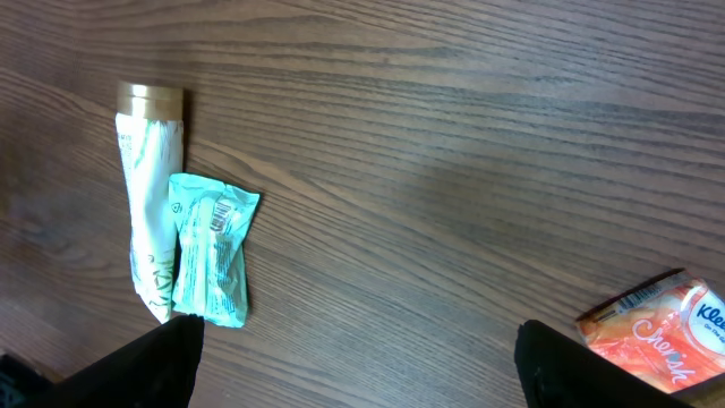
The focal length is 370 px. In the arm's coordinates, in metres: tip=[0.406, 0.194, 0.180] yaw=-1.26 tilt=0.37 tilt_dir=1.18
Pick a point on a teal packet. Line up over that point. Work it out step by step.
Teal packet: pixel (212, 205)
Spot straight below the gripper: (433, 203)
Offset right in the image ≈ -0.175 m
Offset up in the image ≈ -0.008 m
Image right, in the arm's axes = (cos(yaw), sin(yaw)) = (cos(-1.26), sin(-1.26)) = (0.306, -0.952)
Image up, in the arm's axes = (-sin(yaw), cos(yaw)) = (0.952, 0.306)
Move = offset right · image right + offset up · image up = -0.175 · (0.306, -0.952) + (-0.008) · (0.952, 0.306) = (-0.061, 0.164) m
New position = tip + move = (0.406, 0.194) + (-0.061, 0.164) = (0.345, 0.358) m
Length of the move = √((-0.061)² + 0.164²) = 0.175 m
Lined up before moving (within 0.02 m)? 0.175 ≥ 0.02, so no
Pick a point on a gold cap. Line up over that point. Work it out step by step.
Gold cap: pixel (152, 102)
Spot straight below the gripper: (433, 203)
Offset right in the image ≈ -0.213 m
Offset up in the image ≈ 0.074 m
Image right, in the arm's axes = (cos(yaw), sin(yaw)) = (cos(-1.26), sin(-1.26)) = (0.306, -0.952)
Image up, in the arm's axes = (-sin(yaw), cos(yaw)) = (0.952, 0.306)
Move = offset right · image right + offset up · image up = -0.213 · (0.306, -0.952) + 0.074 · (0.952, 0.306) = (0.005, 0.225) m
New position = tip + move = (0.406, 0.194) + (0.005, 0.225) = (0.411, 0.419) m
Length of the move = √(0.005² + 0.225²) = 0.225 m
Lined up before moving (within 0.02 m)? 0.225 ≥ 0.02, so no
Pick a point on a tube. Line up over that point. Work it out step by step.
Tube: pixel (150, 125)
Spot straight below the gripper: (433, 203)
Offset right in the image ≈ -0.215 m
Offset up in the image ≈ 0.056 m
Image right, in the arm's axes = (cos(yaw), sin(yaw)) = (cos(-1.26), sin(-1.26)) = (0.306, -0.952)
Image up, in the arm's axes = (-sin(yaw), cos(yaw)) = (0.952, 0.306)
Move = offset right · image right + offset up · image up = -0.215 · (0.306, -0.952) + 0.056 · (0.952, 0.306) = (-0.012, 0.222) m
New position = tip + move = (0.406, 0.194) + (-0.012, 0.222) = (0.394, 0.416) m
Length of the move = √((-0.012)² + 0.222²) = 0.222 m
Lined up before moving (within 0.02 m)? 0.222 ≥ 0.02, so no
